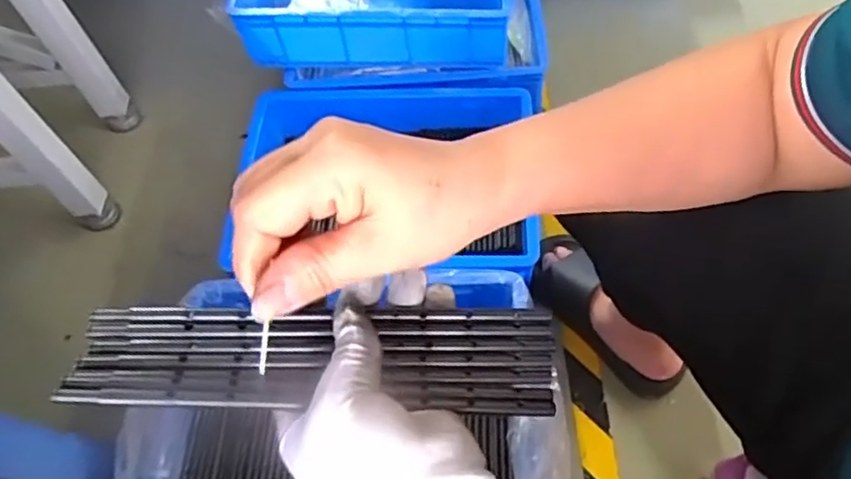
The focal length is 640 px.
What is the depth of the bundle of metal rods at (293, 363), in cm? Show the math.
Opposite edges: (82, 350), (554, 363)
Physical span ≈ 23.0 cm
Apparent span = sqrt((554 - 82)^2 + (363 - 350)^2) = 472 px
Depth = focal length * physical span / apparent span = 640 * 23.0 / 472 = 31.2 cm
